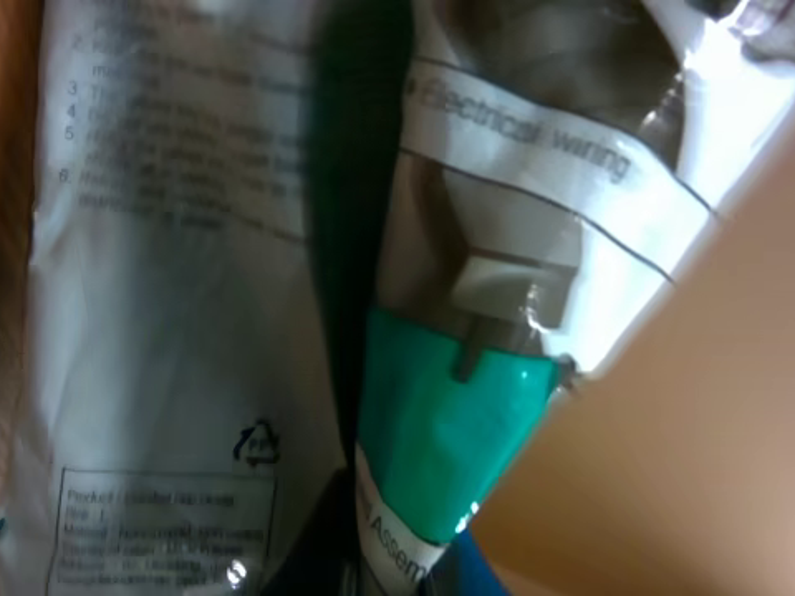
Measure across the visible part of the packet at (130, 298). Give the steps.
Actual size ≈ 5.3 cm
Endpoints: (30, 298), (313, 298)
Size in pixels = 313 - 30 = 283 px
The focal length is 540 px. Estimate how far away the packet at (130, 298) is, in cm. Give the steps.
Depth = focal length * actual size / size in pixels = 540 * 5.3 / 283 = 10.1 cm
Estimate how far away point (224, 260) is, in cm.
10.5
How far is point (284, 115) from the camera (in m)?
0.100
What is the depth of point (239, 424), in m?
0.107
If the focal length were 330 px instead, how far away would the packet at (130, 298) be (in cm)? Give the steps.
Depth = focal length * actual size / size in pixels = 330 * 5.3 / 283 = 6.2 cm
